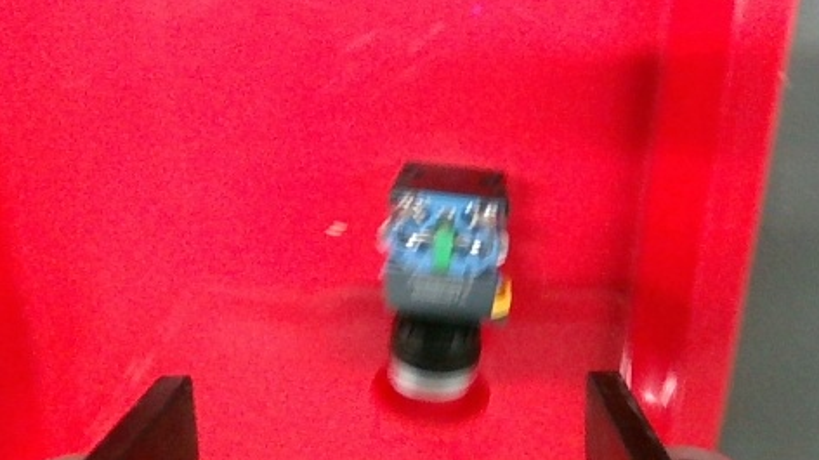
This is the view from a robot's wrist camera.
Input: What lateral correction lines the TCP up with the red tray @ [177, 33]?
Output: left by 6.9 cm
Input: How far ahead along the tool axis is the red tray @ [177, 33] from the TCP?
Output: about 5.2 cm
